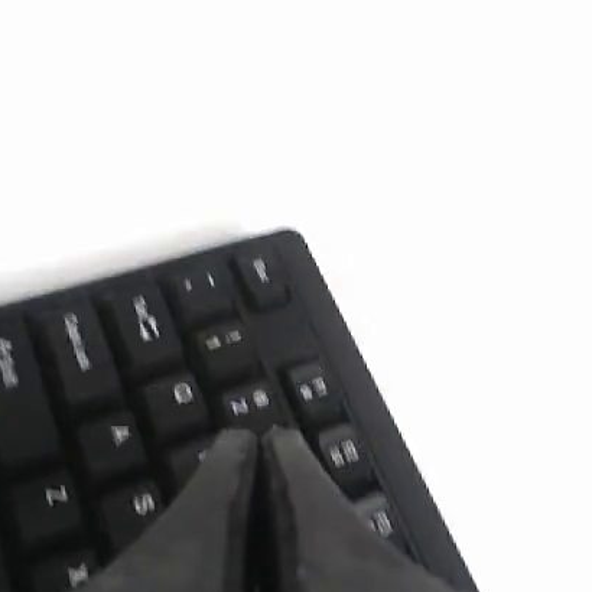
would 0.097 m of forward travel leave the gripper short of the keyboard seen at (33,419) No
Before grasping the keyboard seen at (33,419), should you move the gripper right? No
